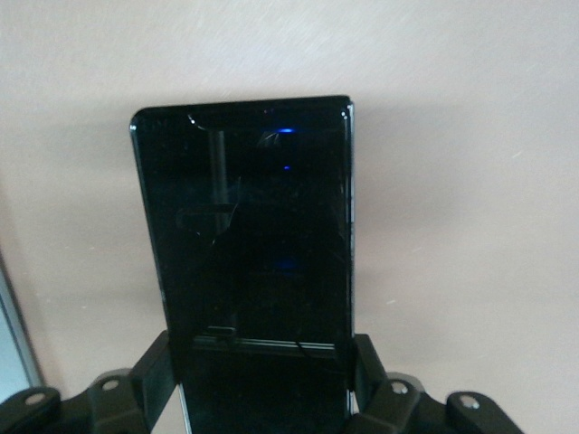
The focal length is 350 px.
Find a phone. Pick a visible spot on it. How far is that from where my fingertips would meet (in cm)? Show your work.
Where the fingertips would meet: pixel (268, 345), depth ≈ 16.4 cm
Phone: pixel (248, 187), depth ≈ 11.3 cm
Forward = object depth − fingertip depth = 11.3 − 16.4 = -5.1 cm
Right of the fingertips ≈ -0.3 cm
Down from the fingertips ≈ -7.0 cm
Straight-line distance = √(forward² + right² + down²) = √((-5.1)² + (-0.3)² + (-7.0)²) = 8.7 cm
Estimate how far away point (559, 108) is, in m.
0.169
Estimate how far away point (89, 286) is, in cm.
19.7
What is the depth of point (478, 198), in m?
0.185
